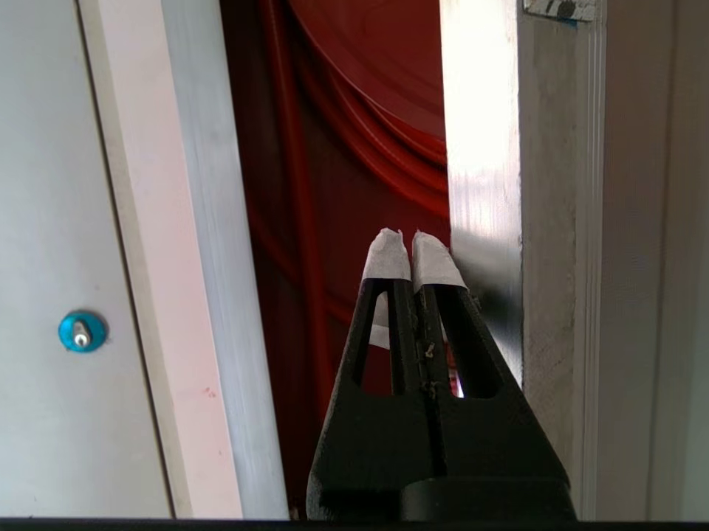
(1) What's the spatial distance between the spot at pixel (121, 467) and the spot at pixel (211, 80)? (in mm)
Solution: 488 millimeters.
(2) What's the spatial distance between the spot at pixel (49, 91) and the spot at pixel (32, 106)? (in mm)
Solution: 24 millimeters.
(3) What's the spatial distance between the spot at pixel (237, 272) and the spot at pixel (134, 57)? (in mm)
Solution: 296 millimeters.
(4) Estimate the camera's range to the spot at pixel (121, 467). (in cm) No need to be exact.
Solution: 58 centimeters.
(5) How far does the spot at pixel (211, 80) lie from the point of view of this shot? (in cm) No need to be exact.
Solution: 32 centimeters.
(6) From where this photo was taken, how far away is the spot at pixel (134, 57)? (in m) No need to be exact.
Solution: 0.49 meters.
